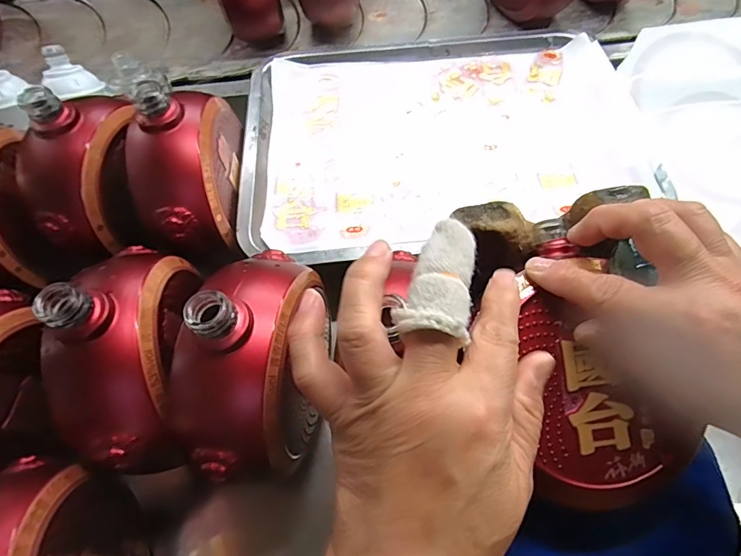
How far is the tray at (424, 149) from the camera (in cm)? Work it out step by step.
Edge pixels: (240, 176), (654, 138)
Physical size ≈ 37.9 cm
Apparent size = √((654 - 240)² + (176 - 138)²) = 416 px
Focal length ≈ 440 px
Depth = focal length × physical size / apparent size = 440 × 37.9 / 416 = 40.1 cm
